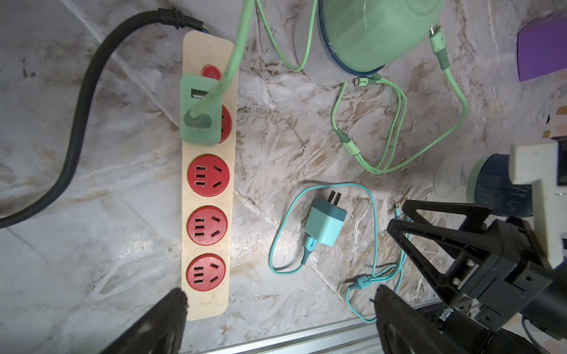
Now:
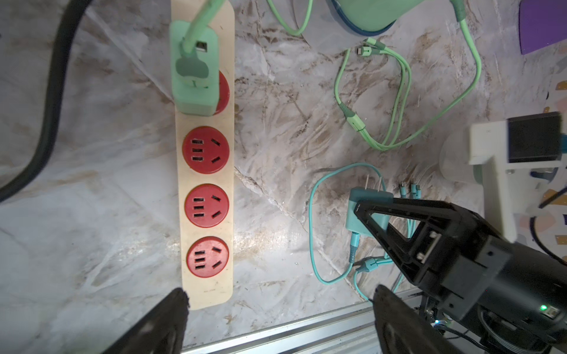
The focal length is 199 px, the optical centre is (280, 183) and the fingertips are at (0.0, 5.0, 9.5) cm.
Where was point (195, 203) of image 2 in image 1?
[196, 223]
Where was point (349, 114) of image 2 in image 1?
[345, 139]
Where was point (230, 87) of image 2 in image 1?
[233, 119]
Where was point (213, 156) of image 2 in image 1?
[215, 181]
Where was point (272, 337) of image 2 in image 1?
[265, 348]
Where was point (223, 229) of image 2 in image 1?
[221, 246]
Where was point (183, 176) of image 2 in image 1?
[186, 199]
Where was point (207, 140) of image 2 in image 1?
[209, 167]
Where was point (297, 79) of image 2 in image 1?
[296, 108]
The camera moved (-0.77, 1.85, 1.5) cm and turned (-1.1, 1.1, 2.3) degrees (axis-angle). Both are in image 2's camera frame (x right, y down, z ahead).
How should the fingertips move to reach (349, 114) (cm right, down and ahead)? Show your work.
Match in image 1: (345, 139)
Lens distortion: small
Corrected for the turn = (345, 139) rotated by (1.1, -1.1, -2.3) degrees = (339, 133)
Shift in y = 133 - 114 = 19 px
Pixels from centre = 133 - 183 = -50 px
Depth = (focal length * move down - pixels from centre * move ahead) / shift = (199 * 1.85 - (-50) * 1.5) / 19 = (368.15 - (-75)) / 19 = 443.15 / 19 = 23.3 cm
Right of the camera ≈ 8.2 cm
Down from the camera ≈ -7.7 cm
Offset = (right, down, depth) - fingertips = (8.2, -7.7, 23.3) - (0.0, 5.0, 9.5) = (8.2, -12.7, 13.8) cm
Between the fingers? no
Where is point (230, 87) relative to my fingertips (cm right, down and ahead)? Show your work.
Match in image 1: (233, 119)
Lens distortion: small
Corrected for the turn = (233, 119) rotated by (1.1, -1.1, -2.3) degrees = (226, 116)
Shift in y = 116 - 87 = 29 px
Pixels from centre = 116 - 183 = -67 px
Depth = (focal length * move down - pixels from centre * move ahead) / shift = (199 * 1.85 - (-67) * 1.5) / 29 = (368.15 - (-100.5)) / 29 = 468.65 / 29 = 16.2 cm
Right of the camera ≈ -4.0 cm
Down from the camera ≈ -7.3 cm
Offset = (right, down, depth) - fingertips = (-4.0, -7.3, 16.2) - (0.0, 5.0, 9.5) = (-4.0, -12.3, 6.7) cm
Between the fingers? no
